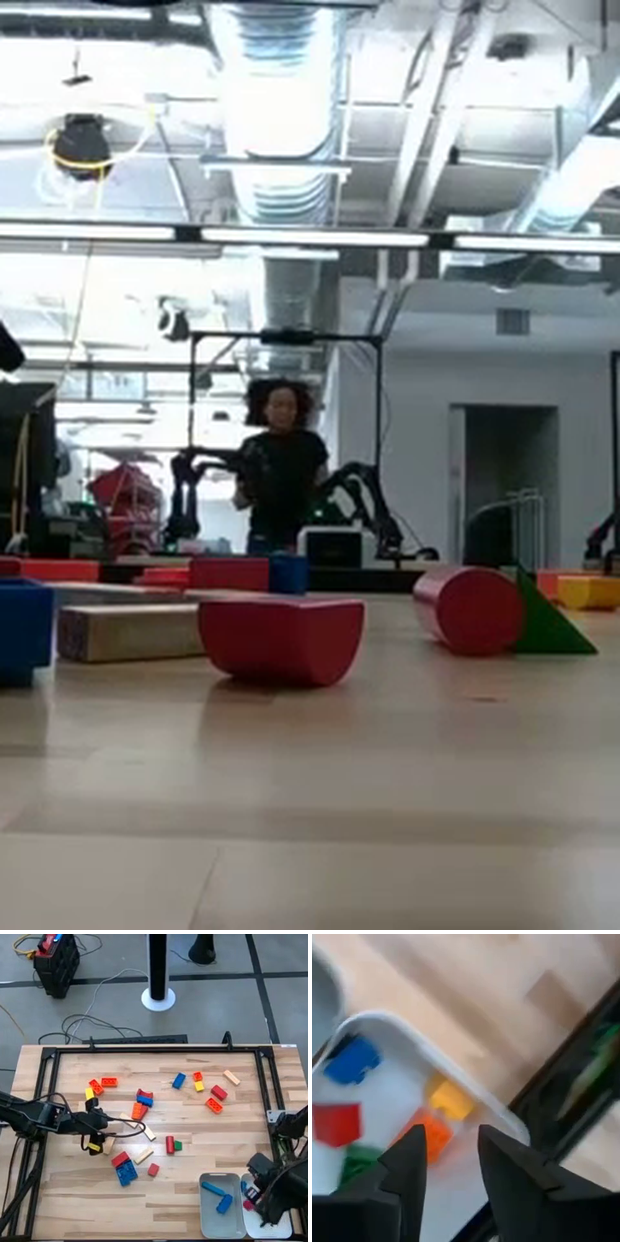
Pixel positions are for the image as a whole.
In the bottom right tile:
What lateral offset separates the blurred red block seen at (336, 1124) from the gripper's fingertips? Close to 8.5 centimetres left.
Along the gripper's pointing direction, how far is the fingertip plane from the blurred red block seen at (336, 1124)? Around 10.0 centimetres forward.
